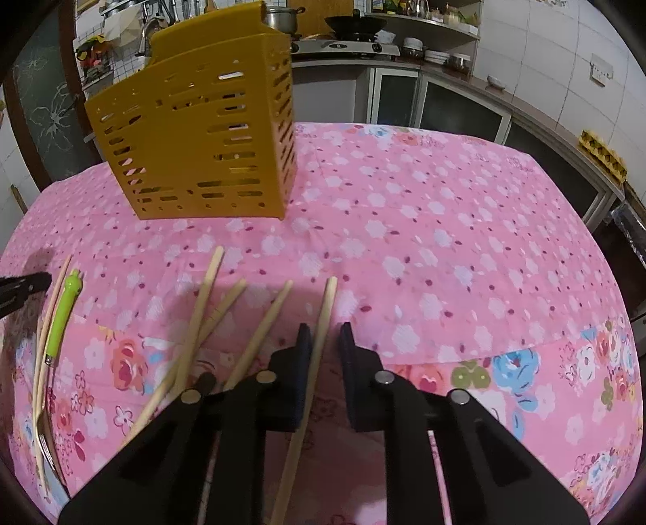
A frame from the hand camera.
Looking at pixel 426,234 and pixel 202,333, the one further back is pixel 426,234.
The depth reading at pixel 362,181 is 20.5 cm.
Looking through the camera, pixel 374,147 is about 24.7 cm away.
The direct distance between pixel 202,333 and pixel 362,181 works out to 17.0 cm.
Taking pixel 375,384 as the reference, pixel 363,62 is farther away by 72.2 cm.
